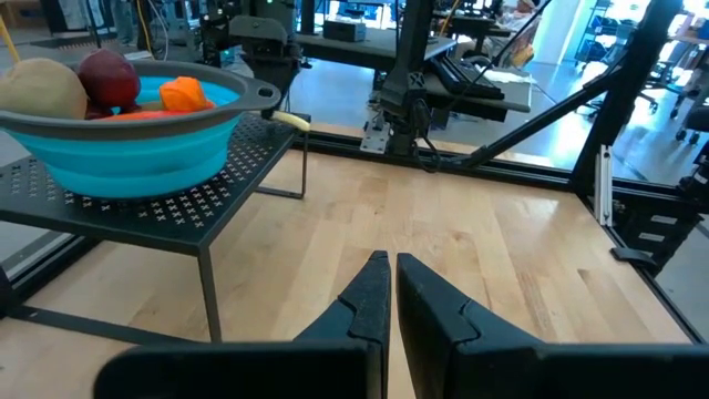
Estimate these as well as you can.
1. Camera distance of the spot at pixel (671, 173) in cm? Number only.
284.4
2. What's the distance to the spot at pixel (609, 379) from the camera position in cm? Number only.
3.6
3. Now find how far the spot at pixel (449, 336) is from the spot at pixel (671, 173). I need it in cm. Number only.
375.4
